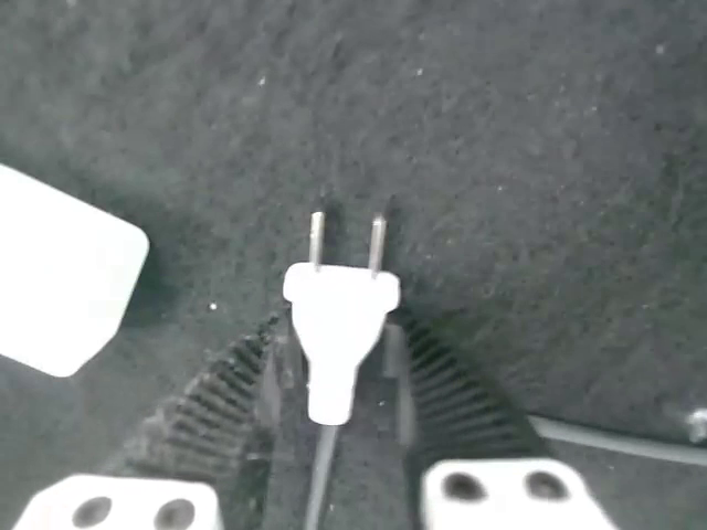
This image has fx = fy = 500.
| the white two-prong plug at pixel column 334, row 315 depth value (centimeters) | 11 |
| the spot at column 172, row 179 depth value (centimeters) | 11 |
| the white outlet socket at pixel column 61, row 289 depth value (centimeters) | 10 |
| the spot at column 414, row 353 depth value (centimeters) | 10 |
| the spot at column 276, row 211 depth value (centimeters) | 11 |
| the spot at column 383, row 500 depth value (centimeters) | 14 |
